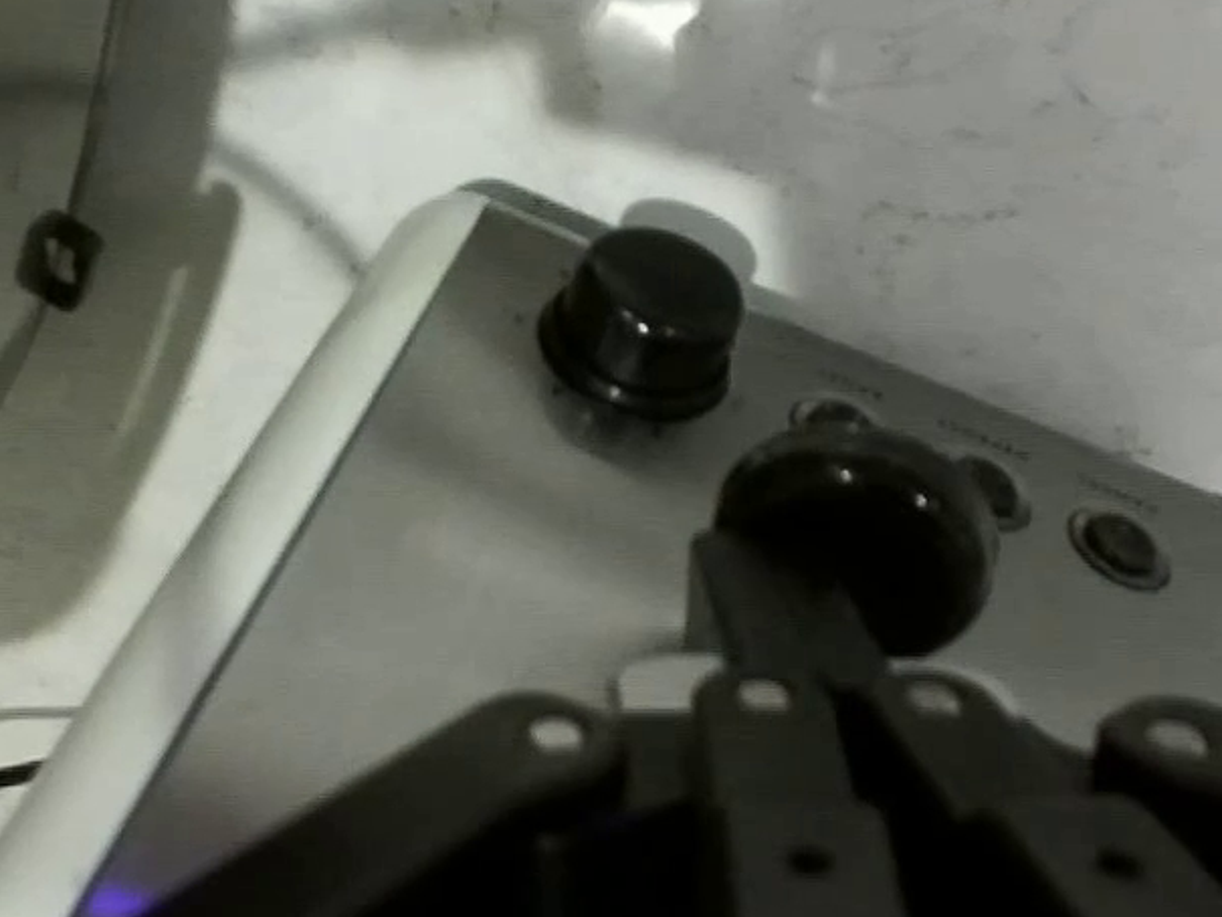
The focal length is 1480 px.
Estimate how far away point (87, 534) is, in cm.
37.3
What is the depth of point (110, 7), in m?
0.217
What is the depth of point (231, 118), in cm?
27.8
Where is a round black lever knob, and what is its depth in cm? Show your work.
Position in the image: (907, 532)
Opposite edges: (766, 441), (986, 603)
Size in pixels = √((986 - 766)² + (603 - 441)²) = 273 px
True size ≈ 3.0 cm
Distance from the camera = focal length × true size / size in pixels = 1480 × 3.0 / 273 = 16.3 cm
